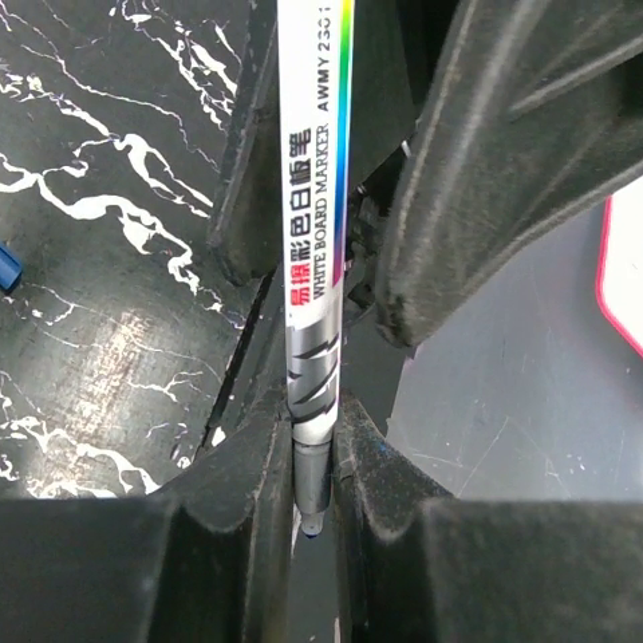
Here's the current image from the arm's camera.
Input: Distance of the marker at column 318, row 39 from the gripper fingertips? Roughly is fine. Reply in plain English.
Output: Roughly 0.09 meters.
